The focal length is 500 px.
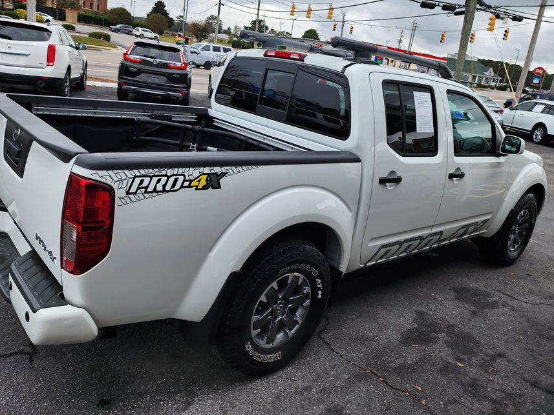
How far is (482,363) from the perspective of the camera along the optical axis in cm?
353

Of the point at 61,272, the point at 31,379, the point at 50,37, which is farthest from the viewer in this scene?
the point at 50,37

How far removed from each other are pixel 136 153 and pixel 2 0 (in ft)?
222

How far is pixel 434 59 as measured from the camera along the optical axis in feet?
14.6

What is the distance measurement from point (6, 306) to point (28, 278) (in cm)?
118

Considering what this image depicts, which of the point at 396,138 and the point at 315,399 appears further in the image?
the point at 396,138

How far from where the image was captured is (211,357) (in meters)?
3.12

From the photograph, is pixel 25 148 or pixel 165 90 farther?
pixel 165 90

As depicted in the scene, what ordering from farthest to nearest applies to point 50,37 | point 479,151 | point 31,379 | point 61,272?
1. point 50,37
2. point 479,151
3. point 31,379
4. point 61,272

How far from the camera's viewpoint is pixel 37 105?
352 cm

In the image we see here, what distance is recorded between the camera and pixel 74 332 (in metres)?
2.17

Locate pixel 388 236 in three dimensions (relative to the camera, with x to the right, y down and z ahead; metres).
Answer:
(0.80, 0.21, 3.61)

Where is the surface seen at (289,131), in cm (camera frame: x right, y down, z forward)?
(9, -55, 359)

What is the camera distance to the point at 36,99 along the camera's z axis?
350 centimetres

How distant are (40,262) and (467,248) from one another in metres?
4.92

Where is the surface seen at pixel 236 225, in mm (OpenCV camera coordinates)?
(-205, 91, 2513)

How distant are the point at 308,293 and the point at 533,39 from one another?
33228 mm

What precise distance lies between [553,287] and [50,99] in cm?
496

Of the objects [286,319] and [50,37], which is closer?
[286,319]

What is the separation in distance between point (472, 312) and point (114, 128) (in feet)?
10.9

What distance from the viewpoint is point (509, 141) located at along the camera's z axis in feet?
14.3

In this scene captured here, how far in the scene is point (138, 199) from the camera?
214cm

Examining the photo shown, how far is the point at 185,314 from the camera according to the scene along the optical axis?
2.52 m
